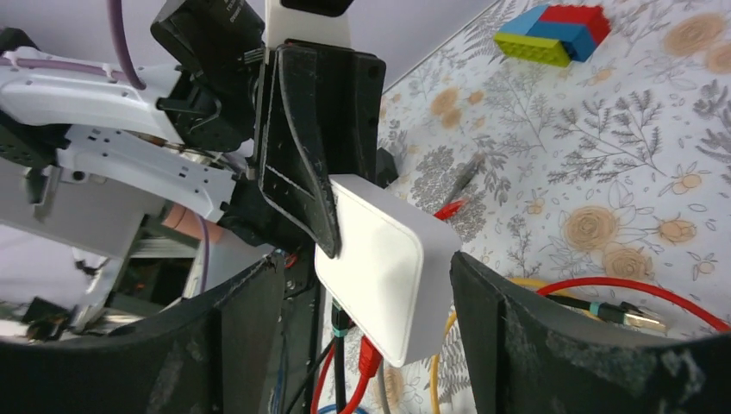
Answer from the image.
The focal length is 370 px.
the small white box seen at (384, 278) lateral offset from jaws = Right: 0.8 cm.
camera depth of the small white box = 17.4 cm.
